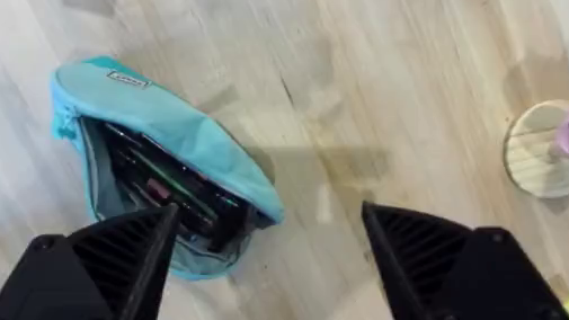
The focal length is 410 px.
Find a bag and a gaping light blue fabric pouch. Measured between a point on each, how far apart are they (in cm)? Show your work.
Bag: at (122, 117), depth: about 30.4 cm
Gaping light blue fabric pouch: at (101, 92), depth: about 32.3 cm
Gap in the image plane: about 3.1 cm
Depth gap = 32.3 - 30.4 = 1.9 cm
Total distance = sqrt(gap in the image plane^2 + depth gap^2) = sqrt(3.1^2 + 1.9^2) = 3.6 cm
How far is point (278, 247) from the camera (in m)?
0.421
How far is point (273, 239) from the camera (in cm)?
42.0
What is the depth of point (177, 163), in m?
0.373
